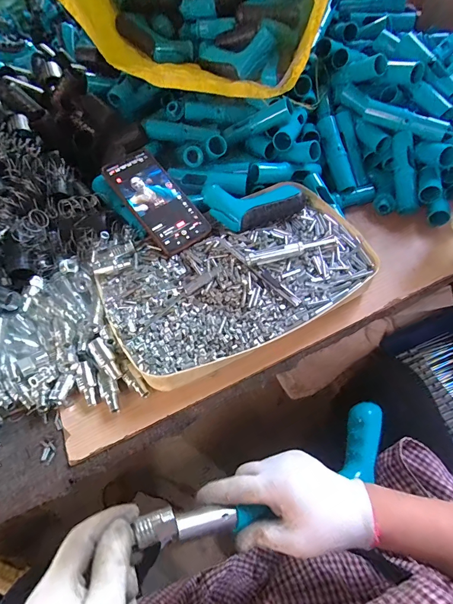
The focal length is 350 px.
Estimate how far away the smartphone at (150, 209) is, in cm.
49.2
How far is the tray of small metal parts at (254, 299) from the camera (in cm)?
44.5
